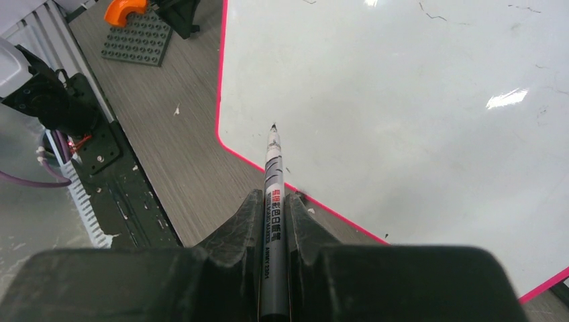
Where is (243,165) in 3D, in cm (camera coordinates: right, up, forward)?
(-5.8, -0.1, 44.8)

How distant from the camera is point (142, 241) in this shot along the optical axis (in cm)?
45.4

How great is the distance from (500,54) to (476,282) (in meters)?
0.248

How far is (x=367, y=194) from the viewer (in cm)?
33.8

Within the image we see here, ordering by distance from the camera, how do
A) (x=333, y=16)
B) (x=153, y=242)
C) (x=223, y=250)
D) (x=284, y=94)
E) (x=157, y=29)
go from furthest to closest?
1. (x=157, y=29)
2. (x=153, y=242)
3. (x=284, y=94)
4. (x=333, y=16)
5. (x=223, y=250)

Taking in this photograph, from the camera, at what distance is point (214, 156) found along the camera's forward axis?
1.512 ft

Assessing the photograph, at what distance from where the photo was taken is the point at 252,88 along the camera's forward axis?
35.2 centimetres

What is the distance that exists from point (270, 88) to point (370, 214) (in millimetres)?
191

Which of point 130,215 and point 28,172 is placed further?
point 28,172

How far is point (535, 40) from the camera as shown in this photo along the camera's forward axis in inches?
7.84

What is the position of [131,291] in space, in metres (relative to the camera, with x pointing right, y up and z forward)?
(-0.016, -0.014, 0.031)

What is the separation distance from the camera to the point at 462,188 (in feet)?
0.898

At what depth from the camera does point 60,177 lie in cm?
50.3

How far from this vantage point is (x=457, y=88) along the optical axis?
0.777 feet

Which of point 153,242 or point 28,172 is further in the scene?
point 28,172

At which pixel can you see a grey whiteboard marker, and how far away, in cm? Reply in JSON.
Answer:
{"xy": [274, 181], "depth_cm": 14.8}

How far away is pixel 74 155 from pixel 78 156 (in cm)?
1.6

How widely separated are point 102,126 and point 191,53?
7.94 inches
